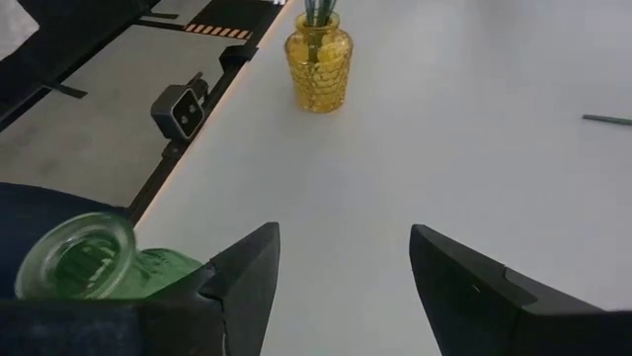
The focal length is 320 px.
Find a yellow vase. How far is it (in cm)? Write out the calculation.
Position in the image: (318, 59)
Edges: (318, 26), (320, 112)
Apparent size = √((320 - 318)² + (112 - 26)²) = 86 px
Physical size ≈ 9.5 cm
Depth = focal length · physical size / apparent size = 320 · 9.5 / 86 = 35.3 cm
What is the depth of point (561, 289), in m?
0.255
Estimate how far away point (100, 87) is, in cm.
183.1
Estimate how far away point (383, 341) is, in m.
0.239
